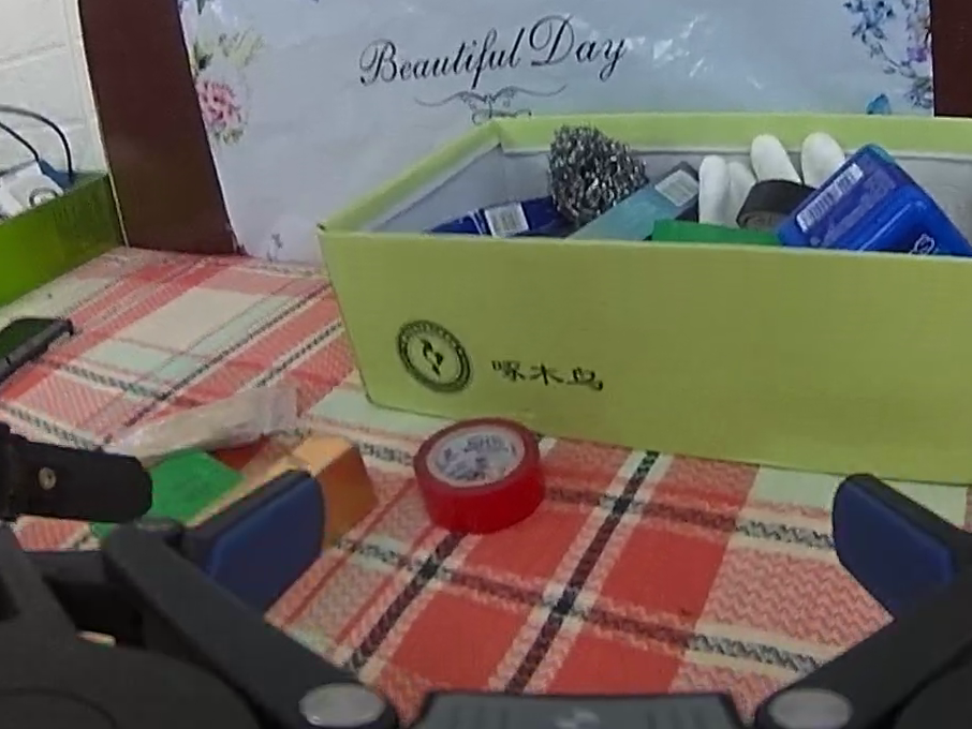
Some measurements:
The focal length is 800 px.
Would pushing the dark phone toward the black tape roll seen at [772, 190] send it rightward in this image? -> yes
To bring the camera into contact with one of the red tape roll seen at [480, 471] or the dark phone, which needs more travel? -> the dark phone
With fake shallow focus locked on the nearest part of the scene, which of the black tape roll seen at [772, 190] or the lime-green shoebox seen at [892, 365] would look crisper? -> the lime-green shoebox
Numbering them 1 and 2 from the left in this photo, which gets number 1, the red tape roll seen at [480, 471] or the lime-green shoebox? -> the red tape roll
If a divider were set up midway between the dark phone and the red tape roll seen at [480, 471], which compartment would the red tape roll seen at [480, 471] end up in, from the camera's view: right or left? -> right
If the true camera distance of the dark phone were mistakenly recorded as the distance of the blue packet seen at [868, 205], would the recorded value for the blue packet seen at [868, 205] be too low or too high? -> too high
